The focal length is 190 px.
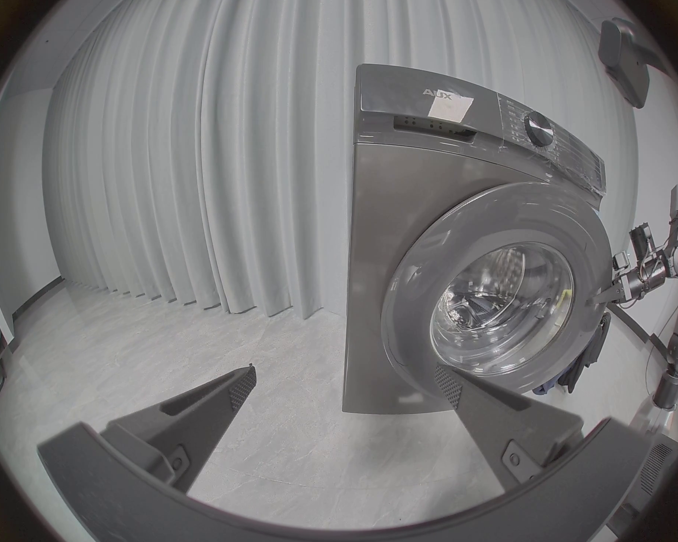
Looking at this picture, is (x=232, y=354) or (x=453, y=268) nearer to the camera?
(x=453, y=268)

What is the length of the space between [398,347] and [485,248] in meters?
0.234

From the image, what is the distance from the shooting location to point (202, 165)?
64.5 centimetres

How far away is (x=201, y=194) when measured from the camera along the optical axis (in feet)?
2.289

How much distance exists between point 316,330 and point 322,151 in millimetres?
799

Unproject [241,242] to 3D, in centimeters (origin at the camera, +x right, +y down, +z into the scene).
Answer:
(-46.9, -13.7, 86.6)

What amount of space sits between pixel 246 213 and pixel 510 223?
0.868 meters

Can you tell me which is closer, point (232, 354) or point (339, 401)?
point (339, 401)

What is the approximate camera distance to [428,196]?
252mm

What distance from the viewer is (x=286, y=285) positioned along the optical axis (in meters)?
0.977

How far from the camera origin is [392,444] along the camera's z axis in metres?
0.446

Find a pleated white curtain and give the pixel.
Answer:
(173,174)

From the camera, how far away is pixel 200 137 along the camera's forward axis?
0.598 m

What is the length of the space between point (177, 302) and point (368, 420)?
1.304 metres

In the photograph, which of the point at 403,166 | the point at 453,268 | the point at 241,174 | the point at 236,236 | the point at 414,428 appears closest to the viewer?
the point at 403,166

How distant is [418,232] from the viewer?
0.911ft

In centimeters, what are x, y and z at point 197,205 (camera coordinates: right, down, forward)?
(-67.7, -31.5, 77.2)

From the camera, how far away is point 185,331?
0.823 metres
